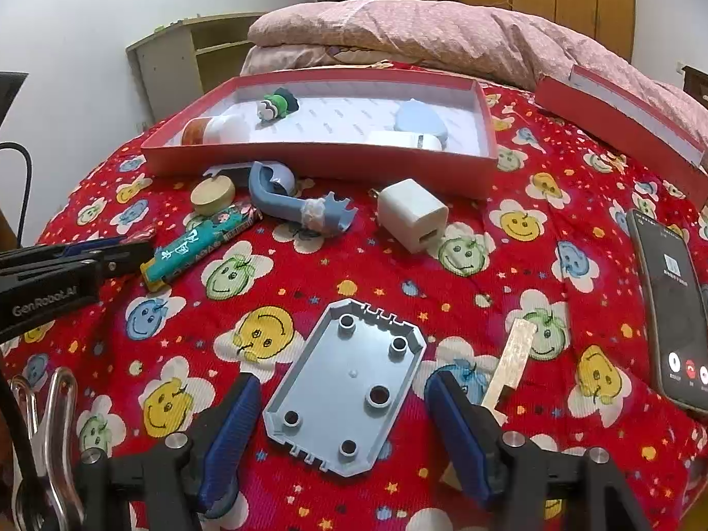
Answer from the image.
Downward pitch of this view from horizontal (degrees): 49
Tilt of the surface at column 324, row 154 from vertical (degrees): 8
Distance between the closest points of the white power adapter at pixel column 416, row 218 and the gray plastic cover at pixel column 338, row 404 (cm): 4
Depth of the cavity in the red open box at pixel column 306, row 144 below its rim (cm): 3
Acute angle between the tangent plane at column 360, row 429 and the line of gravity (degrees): 87
